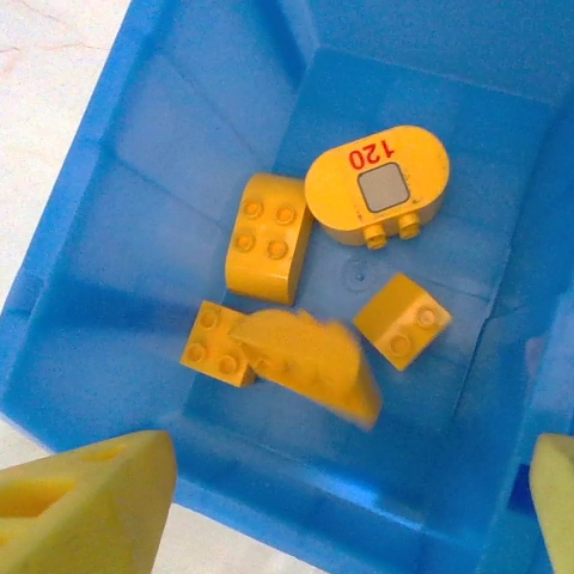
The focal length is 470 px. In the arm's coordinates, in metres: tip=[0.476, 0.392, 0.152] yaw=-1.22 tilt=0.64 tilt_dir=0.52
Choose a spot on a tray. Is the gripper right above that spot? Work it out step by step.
Tray: pixel (123, 215)
Going straight down, the gripper lands at: (386, 403)
Gap right in the picture ≈ -0.081 m
Gap up in the picture ≈ 0.065 m
Picture right, in the arm's axes = (cos(yaw), sin(yaw)) = (cos(-1.22), sin(-1.22)) = (0.344, -0.939)
Picture up, in the arm's axes = (-sin(yaw), cos(yaw)) = (0.939, 0.344)
Move = gap right × picture right + gap up × picture up = -0.081 × (0.344, -0.939) + 0.065 × (0.939, 0.344) = (0.033, 0.098) m
Goal = tip + move = (0.476, 0.392) + (0.033, 0.098) = (0.509, 0.490) m
Distance to move = √(0.033² + 0.098²) = 0.103 m
Lined up (within 0.02 m)? 0.103 ≥ 0.02, so no
